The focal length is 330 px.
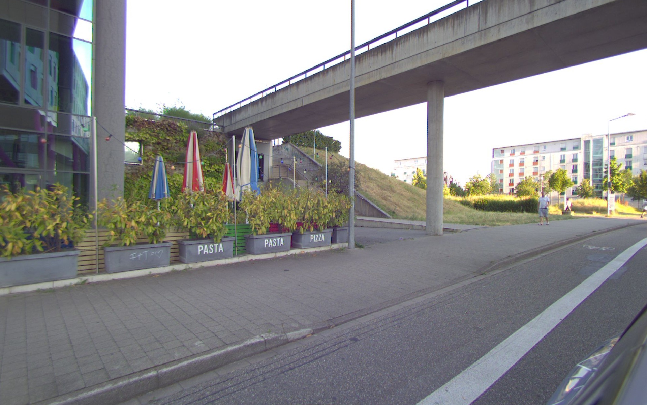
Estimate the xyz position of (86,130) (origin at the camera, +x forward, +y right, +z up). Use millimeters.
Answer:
(5500, -3834, 1076)

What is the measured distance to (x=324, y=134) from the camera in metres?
30.4

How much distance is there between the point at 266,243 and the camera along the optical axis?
291 inches

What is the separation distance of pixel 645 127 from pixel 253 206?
4143 inches

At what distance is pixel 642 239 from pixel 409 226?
322 inches

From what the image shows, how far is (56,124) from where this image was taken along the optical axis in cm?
1188

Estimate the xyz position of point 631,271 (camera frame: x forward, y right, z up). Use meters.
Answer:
(6.86, 6.40, -1.43)

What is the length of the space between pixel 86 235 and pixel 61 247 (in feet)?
1.29

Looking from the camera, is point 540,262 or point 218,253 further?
point 540,262

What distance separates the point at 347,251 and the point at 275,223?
75.5 inches

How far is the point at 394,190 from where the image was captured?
1070 inches

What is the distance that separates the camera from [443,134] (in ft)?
40.5

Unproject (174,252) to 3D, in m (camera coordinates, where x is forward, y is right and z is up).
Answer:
(6.64, -2.87, -1.02)

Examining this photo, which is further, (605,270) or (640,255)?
(640,255)

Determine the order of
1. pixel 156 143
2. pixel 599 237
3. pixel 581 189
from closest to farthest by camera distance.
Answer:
pixel 599 237
pixel 156 143
pixel 581 189

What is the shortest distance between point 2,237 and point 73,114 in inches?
373

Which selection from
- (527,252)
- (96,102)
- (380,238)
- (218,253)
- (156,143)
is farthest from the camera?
(156,143)

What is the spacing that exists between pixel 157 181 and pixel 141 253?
1077cm

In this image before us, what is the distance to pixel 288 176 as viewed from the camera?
2247 centimetres

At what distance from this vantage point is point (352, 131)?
29.4ft

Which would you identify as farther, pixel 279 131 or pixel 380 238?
pixel 279 131

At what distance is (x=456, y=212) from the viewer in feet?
83.0

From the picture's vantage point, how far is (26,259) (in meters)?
4.76
